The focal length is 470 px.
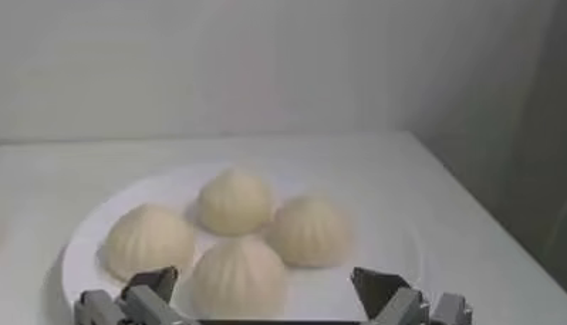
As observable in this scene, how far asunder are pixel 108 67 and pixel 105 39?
0.126 ft

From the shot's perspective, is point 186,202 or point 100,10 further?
point 100,10

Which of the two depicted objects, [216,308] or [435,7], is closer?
[216,308]

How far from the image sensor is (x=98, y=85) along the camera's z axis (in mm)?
634

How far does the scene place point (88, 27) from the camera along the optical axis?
0.603 meters

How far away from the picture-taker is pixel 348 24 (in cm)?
64.3

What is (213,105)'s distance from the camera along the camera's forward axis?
0.666m

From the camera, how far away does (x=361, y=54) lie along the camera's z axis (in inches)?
26.11

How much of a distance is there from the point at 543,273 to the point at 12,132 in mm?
683

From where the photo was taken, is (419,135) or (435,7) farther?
(419,135)

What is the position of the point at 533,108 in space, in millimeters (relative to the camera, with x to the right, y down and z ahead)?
(373, -81, 731)

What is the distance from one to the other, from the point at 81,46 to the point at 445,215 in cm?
51.0

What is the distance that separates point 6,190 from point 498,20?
689 millimetres

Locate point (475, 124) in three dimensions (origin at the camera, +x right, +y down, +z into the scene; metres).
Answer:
(0.288, -0.058, 0.730)

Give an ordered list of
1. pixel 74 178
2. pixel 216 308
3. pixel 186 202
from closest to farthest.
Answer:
pixel 216 308 → pixel 186 202 → pixel 74 178

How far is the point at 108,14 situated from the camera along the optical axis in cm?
60.0

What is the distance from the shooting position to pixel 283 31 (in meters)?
0.637

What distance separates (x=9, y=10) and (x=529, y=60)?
2.378ft

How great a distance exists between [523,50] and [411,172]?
0.830 ft

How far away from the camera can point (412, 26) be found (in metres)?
0.656

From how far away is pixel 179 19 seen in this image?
613mm

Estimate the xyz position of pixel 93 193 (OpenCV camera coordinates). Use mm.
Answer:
(-231, 38, 546)

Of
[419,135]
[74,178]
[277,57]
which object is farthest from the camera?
[419,135]
